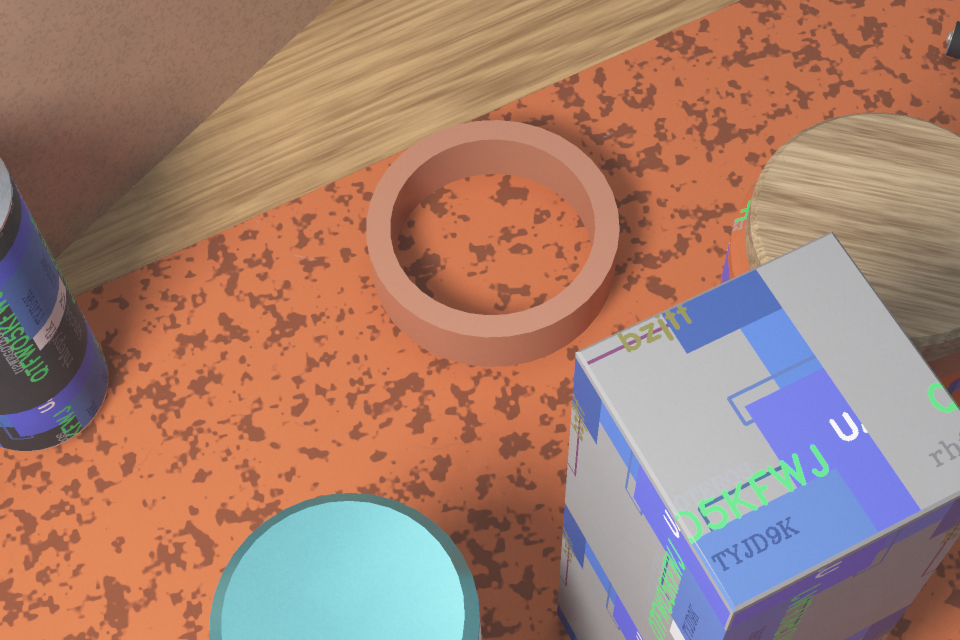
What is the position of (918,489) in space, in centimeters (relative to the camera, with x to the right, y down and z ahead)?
(9.6, 3.7, 34.3)

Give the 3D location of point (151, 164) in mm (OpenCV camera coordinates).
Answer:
(-130, -62, 624)

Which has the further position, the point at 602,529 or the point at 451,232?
the point at 451,232

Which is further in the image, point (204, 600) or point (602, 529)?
point (204, 600)

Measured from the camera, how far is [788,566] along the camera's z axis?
336 millimetres

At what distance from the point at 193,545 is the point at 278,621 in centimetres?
13.5

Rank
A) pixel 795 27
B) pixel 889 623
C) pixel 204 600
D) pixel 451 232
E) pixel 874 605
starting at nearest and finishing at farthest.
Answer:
1. pixel 874 605
2. pixel 889 623
3. pixel 204 600
4. pixel 451 232
5. pixel 795 27

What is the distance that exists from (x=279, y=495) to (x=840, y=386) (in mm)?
260

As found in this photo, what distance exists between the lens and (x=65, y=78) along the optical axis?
0.549 meters

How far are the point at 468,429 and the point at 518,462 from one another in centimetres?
2.2

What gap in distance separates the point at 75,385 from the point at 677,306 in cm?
26.2

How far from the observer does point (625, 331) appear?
0.363m

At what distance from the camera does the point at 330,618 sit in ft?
1.398

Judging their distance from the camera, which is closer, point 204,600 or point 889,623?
point 889,623

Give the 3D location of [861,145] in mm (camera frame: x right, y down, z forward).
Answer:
(114, -52, 471)

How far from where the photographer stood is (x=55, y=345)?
52.2 cm

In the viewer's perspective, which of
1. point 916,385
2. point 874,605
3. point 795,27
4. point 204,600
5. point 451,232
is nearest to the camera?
point 916,385

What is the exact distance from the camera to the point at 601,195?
58.8 centimetres

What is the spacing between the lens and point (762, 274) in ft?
1.211

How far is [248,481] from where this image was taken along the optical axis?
1.849 feet

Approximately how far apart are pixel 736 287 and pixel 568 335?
0.703ft

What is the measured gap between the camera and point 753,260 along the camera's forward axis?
462 millimetres

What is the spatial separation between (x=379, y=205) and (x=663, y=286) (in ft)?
0.366
